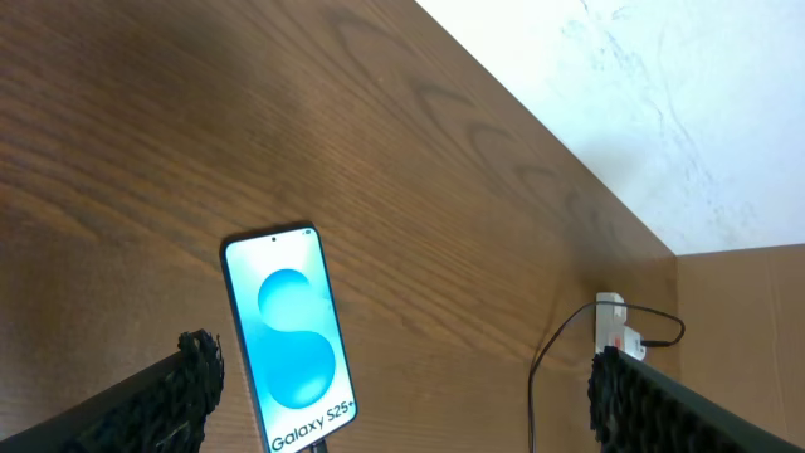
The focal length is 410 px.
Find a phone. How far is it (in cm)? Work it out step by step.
Pixel: (272, 258)
Opposite edges: (241, 348), (338, 327)
Apparent span = √((338 − 241)² + (348 − 327)²) = 99 px
Physical span ≈ 7.3 cm
Distance from the camera = focal length × physical span / apparent span = 410 × 7.3 / 99 = 30.2 cm
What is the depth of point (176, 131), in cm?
27.0
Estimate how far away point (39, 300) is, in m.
0.213
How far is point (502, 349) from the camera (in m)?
0.477
